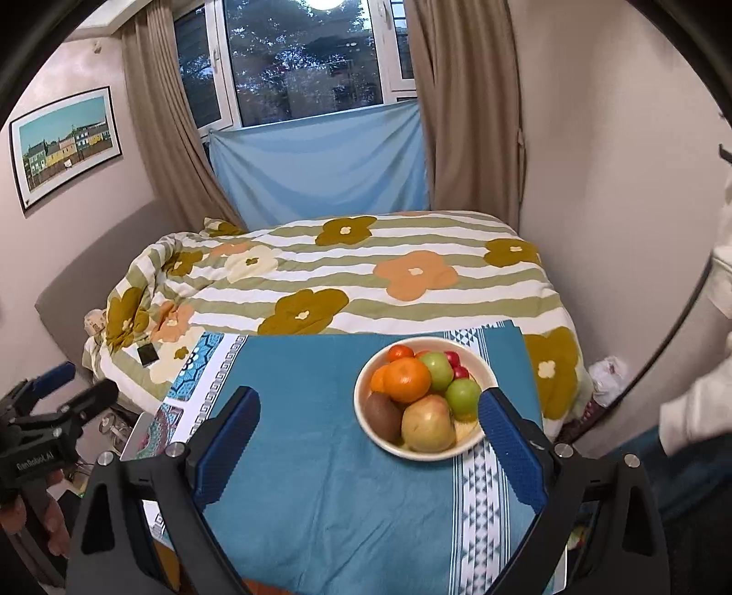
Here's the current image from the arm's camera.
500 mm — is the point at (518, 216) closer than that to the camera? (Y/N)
N
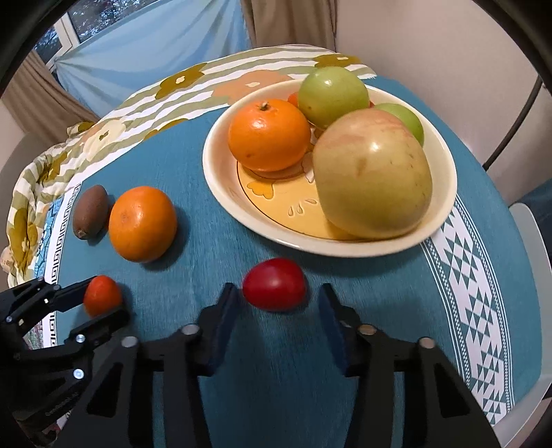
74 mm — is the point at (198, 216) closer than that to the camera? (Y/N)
N
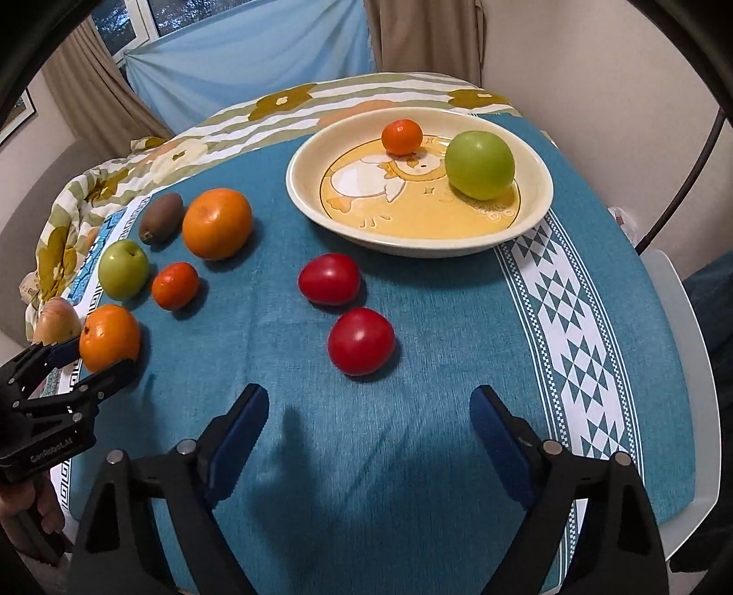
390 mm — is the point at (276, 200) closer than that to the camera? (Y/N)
Y
